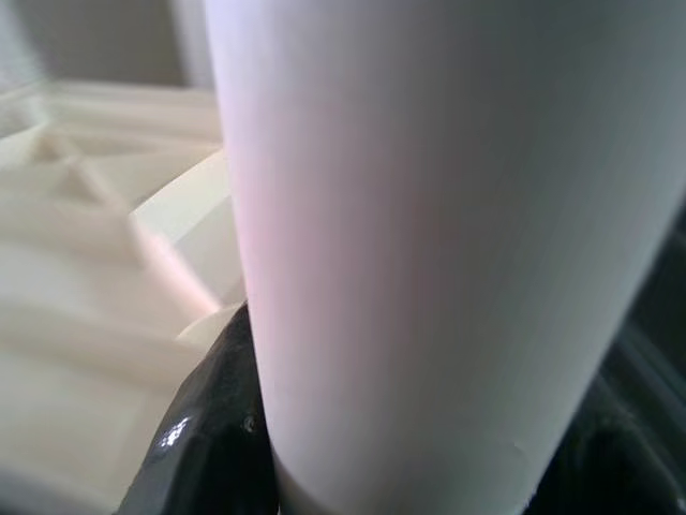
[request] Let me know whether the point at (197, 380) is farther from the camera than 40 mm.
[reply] Yes
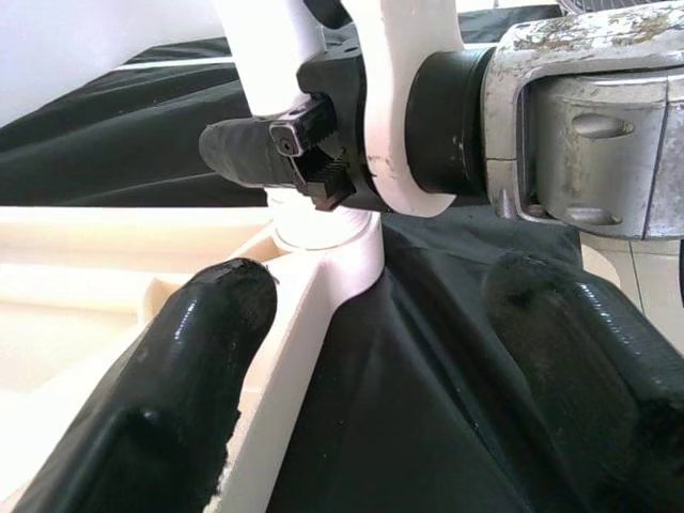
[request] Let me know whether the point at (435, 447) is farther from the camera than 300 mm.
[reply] No
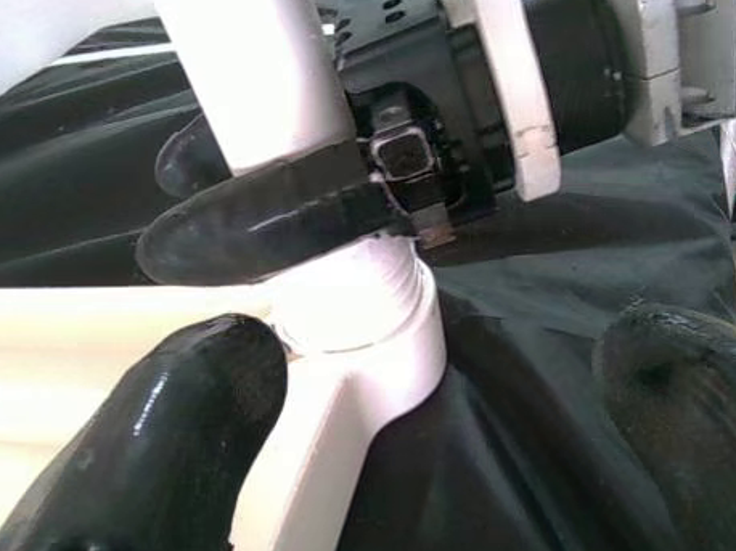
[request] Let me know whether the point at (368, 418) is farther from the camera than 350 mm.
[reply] No
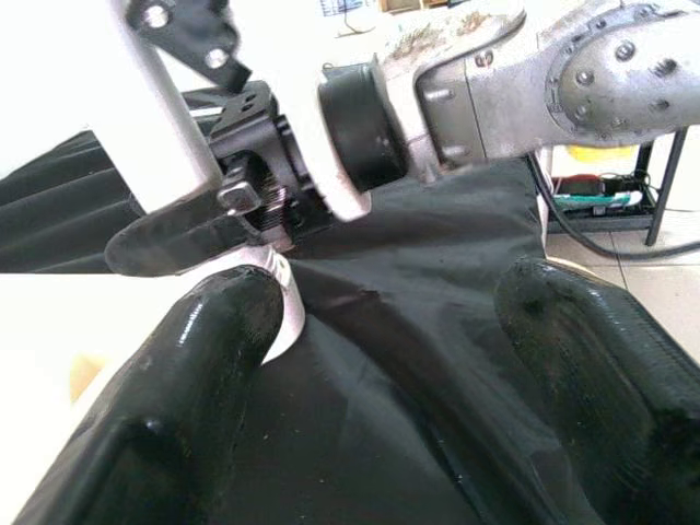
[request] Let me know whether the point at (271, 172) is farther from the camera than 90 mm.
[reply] Yes
